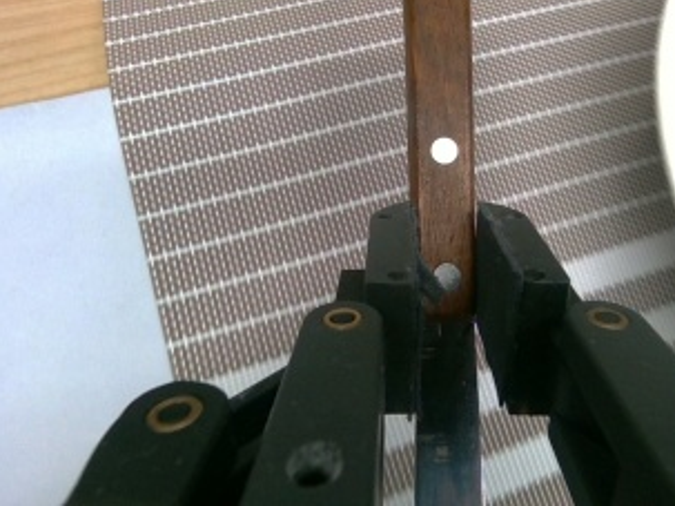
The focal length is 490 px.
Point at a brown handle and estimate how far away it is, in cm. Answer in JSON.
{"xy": [437, 5], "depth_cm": 9.9}
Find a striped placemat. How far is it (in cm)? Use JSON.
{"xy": [257, 54], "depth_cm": 16.0}
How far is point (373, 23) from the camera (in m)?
0.167
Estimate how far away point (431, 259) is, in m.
0.096
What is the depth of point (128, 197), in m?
0.144
